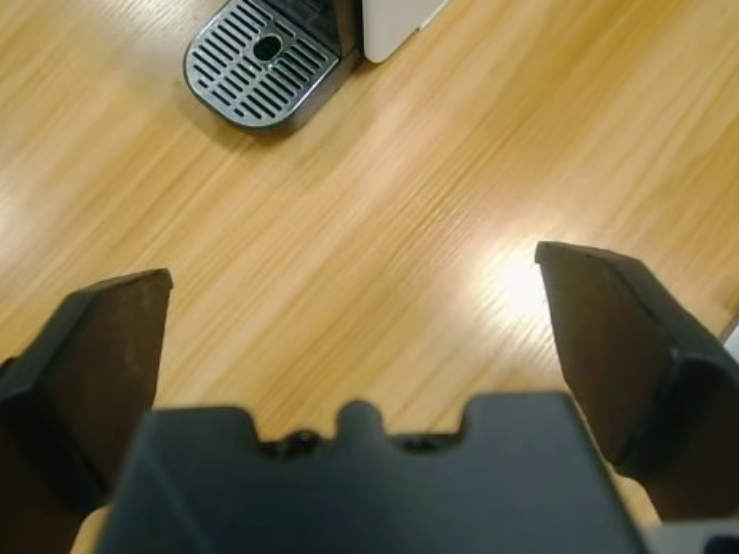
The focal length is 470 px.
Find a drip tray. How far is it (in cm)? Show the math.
Pixel: (254, 66)
Edge pixels: (203, 29), (311, 109)
Apparent span = √((311 - 203)² + (109 - 29)²) = 134 px
Actual span ≈ 8.6 cm
Distance from the camera = focal length · actual span / apparent span = 470 · 8.6 / 134 = 30.2 cm
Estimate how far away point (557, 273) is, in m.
0.115
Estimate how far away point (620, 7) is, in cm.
31.7
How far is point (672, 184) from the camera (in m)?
0.297
